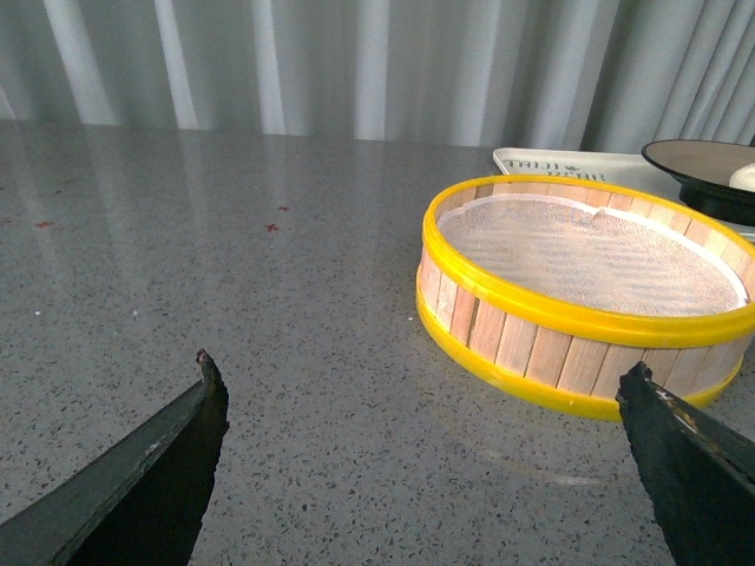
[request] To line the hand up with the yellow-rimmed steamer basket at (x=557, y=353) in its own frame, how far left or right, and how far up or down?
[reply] 86 millimetres right and 82 millimetres down
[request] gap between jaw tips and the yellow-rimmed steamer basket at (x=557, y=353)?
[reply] 168 millimetres
